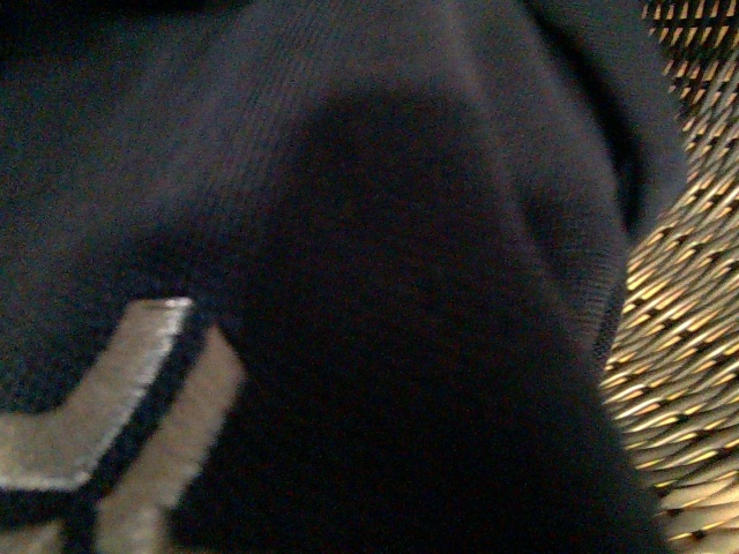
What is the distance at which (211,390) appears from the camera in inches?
2.54

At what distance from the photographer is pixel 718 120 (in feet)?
0.694

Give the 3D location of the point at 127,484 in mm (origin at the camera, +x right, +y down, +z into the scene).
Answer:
(-33, 28, 63)

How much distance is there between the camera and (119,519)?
62 millimetres

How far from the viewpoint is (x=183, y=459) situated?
0.063 m

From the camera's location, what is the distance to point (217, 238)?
0.066 m

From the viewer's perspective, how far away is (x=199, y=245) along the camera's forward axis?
66 millimetres

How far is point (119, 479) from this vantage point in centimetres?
6.3

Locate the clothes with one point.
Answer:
(346, 289)

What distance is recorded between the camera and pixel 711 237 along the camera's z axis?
0.202 metres
